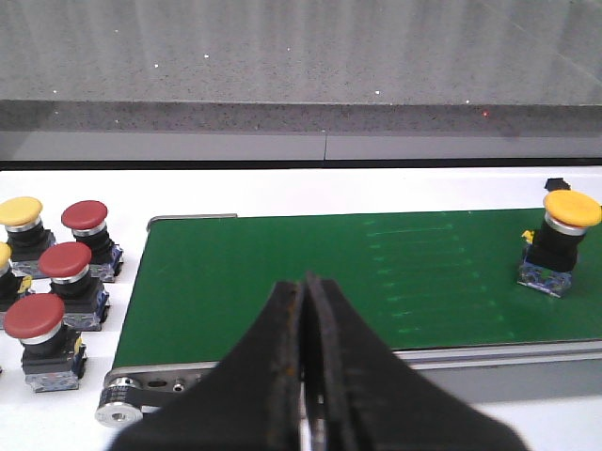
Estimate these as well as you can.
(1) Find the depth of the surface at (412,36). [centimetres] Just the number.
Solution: 77.7
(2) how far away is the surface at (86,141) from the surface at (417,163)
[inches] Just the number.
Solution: 17.0
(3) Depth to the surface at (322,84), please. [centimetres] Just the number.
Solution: 60.1
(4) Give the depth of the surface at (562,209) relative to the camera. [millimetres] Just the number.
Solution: 333
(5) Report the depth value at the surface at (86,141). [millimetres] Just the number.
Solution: 583
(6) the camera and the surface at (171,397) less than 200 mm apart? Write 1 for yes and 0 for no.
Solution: 0
